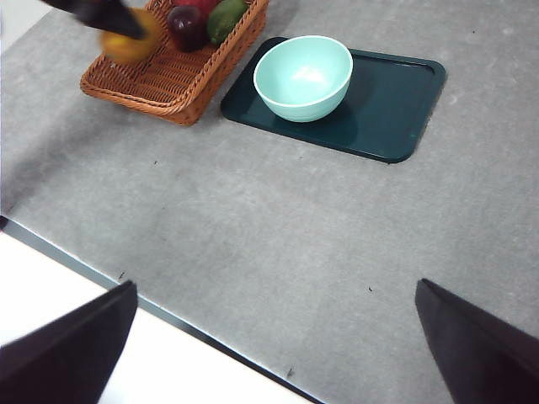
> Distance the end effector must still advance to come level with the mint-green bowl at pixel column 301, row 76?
0.426 metres
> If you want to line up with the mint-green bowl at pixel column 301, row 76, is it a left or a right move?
Right
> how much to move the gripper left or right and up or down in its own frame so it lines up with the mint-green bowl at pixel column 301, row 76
Right 0.034 metres / up 0.044 metres
